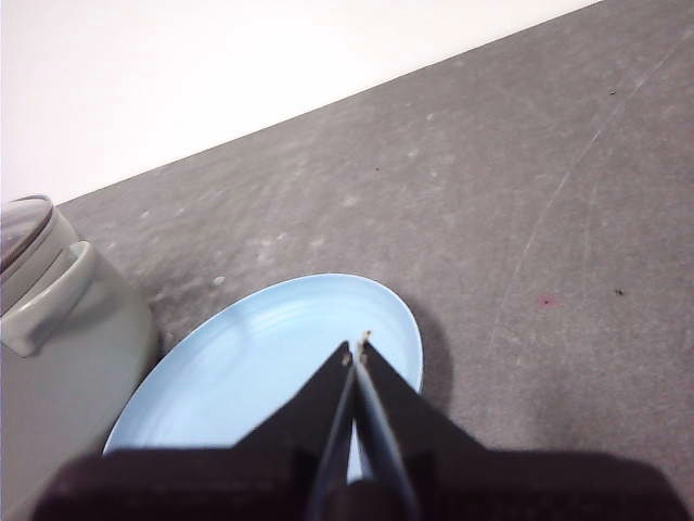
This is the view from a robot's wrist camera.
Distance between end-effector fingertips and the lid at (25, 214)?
That's about 0.334m.
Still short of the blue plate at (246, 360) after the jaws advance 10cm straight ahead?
yes
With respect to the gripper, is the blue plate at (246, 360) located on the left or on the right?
Pretty sure it's left.
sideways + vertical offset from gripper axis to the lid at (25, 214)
Move the gripper 0.240m left and 0.027m down.
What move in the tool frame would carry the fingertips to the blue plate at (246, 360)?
Go 0.076m left, 0.118m down and 0.178m forward.
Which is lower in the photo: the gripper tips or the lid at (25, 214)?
In the photo, the gripper tips appear lower than the lid at (25, 214).
